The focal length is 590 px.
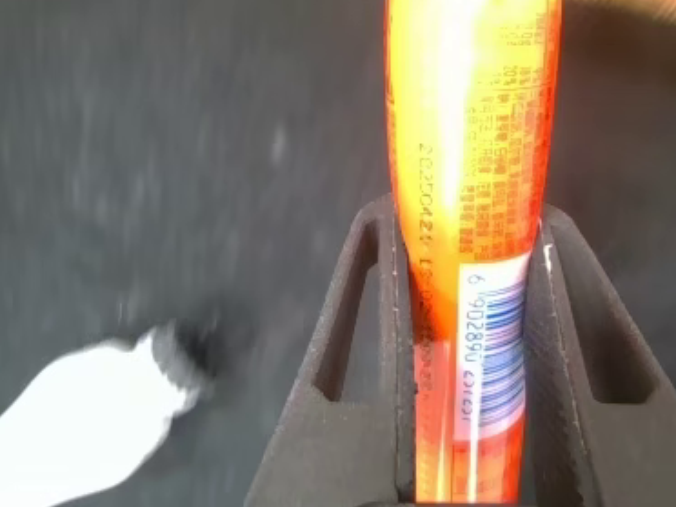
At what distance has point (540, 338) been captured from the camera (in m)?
0.106

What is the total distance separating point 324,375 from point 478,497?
6.1 cm

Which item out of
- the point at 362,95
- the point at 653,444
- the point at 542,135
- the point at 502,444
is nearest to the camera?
the point at 653,444

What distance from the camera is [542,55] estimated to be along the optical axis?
0.305 ft

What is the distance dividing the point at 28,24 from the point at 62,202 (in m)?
0.062

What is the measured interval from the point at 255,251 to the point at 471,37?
0.143 metres

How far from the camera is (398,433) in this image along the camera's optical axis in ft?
0.270

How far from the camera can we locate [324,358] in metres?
0.094

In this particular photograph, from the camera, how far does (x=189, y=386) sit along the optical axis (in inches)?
8.37

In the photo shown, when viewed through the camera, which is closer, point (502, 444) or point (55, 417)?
point (502, 444)

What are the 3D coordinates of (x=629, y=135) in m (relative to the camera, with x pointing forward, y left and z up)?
(0.193, -0.101, 0.041)

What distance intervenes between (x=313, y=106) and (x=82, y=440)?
5.41 inches

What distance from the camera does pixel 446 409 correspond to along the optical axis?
0.395ft

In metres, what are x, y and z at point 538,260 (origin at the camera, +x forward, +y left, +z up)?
(0.109, -0.038, -0.001)

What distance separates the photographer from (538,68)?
9.4 cm

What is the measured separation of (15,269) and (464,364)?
186 mm

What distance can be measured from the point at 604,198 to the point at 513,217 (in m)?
0.114

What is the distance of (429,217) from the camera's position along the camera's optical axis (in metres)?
0.106

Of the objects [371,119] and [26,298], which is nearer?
[371,119]

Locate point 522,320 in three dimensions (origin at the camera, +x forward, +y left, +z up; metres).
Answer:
(0.116, -0.037, -0.014)

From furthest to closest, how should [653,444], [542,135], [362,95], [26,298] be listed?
[26,298]
[362,95]
[542,135]
[653,444]

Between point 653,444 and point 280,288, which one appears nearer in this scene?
point 653,444

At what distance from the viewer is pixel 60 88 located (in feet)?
0.718
